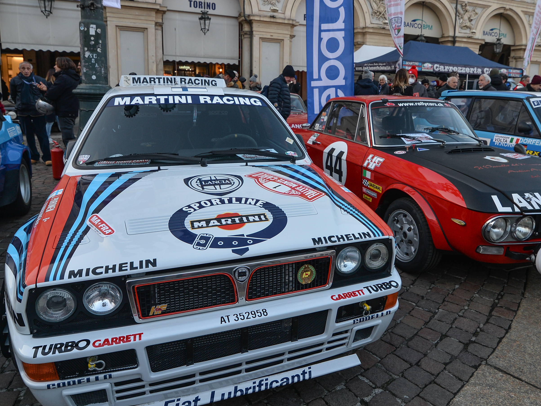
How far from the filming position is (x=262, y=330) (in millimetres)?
2094

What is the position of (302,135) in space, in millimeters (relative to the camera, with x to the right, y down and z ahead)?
(461, -959, 6044)

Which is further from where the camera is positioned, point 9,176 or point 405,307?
point 9,176

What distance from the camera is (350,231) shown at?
2276 mm

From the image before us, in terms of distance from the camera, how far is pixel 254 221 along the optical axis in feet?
7.34

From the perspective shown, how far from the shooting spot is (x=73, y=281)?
75.4 inches

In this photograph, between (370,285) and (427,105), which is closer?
(370,285)

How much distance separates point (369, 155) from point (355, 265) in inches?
94.9

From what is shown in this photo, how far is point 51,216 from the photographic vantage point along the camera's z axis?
2.41 metres

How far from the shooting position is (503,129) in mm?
5816

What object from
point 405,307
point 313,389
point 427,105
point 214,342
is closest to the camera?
point 214,342

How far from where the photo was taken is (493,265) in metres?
3.53

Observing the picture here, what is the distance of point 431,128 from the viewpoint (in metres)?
4.72

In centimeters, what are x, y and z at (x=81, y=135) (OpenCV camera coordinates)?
(-133, -49, 323)

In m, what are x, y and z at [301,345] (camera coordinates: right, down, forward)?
(0.16, 0.71, 2.18)

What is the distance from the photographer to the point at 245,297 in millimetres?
2096

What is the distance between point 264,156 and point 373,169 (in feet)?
5.30

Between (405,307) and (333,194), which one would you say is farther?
(405,307)

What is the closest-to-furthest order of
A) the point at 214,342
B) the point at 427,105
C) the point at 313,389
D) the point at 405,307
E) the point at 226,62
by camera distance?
the point at 214,342 < the point at 313,389 < the point at 405,307 < the point at 427,105 < the point at 226,62

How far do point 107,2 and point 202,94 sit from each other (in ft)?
13.2

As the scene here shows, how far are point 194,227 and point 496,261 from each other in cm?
249

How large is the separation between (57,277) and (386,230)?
160 centimetres

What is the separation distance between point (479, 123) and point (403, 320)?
13.7ft
